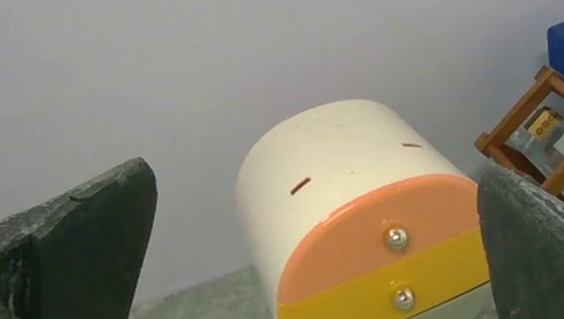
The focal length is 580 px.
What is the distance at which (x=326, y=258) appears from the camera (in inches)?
19.43

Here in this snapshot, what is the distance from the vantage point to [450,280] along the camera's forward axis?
1.833ft

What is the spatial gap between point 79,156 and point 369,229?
1.144 feet

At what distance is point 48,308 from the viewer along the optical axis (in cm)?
10.0

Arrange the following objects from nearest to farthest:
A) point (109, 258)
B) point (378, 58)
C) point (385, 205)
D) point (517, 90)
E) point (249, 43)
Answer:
point (109, 258)
point (385, 205)
point (249, 43)
point (378, 58)
point (517, 90)

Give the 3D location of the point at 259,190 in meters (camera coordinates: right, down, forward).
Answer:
(-0.021, 0.030, 0.574)

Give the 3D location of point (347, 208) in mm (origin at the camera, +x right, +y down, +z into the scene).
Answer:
(55, 40, 482)

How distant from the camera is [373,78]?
70.7 centimetres

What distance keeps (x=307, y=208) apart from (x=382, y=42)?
0.897ft

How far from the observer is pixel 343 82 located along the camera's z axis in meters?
0.700

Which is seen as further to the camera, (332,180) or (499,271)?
(332,180)

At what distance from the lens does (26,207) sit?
26.83 inches

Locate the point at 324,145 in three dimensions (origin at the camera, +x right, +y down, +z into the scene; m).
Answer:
(0.042, -0.014, 0.557)

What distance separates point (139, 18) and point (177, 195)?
8.88 inches

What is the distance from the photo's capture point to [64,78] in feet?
2.015

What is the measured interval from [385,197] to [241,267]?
365 mm

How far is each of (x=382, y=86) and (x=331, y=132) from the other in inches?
6.95

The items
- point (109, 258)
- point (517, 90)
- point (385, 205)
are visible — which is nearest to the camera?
point (109, 258)

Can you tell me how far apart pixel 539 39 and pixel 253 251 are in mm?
474

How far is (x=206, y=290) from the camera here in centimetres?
78.1

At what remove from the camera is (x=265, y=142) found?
23.83 inches

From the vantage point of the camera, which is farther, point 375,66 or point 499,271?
point 375,66

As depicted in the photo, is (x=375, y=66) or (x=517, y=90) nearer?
(x=375, y=66)
